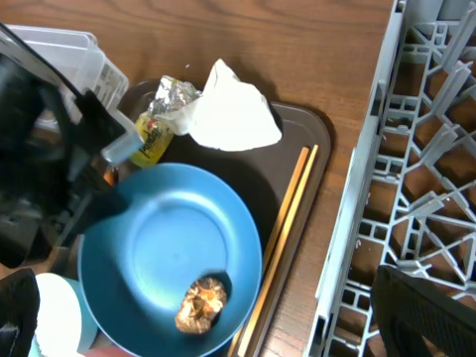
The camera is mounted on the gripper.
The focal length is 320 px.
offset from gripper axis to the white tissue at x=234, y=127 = Right: 29 mm; down: 34 mm.
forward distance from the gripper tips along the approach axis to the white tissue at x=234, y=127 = 300 mm.
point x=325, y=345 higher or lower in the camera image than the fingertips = Lower.
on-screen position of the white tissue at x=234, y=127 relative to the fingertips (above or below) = Above.
